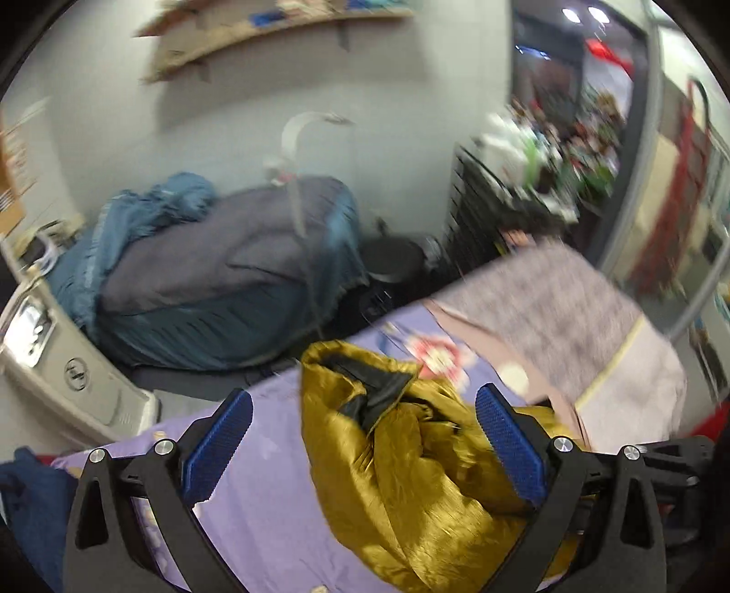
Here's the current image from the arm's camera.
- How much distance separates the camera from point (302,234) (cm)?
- It's roughly 83.0 centimeters from the lens.
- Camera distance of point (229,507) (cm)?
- Approximately 37.0 centimeters.
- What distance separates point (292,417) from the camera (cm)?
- That's 50.8 centimeters.
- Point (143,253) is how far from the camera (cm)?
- Close to 100.3 centimeters.
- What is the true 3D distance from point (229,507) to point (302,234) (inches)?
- Around 29.7 inches.
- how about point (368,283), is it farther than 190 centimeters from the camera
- No
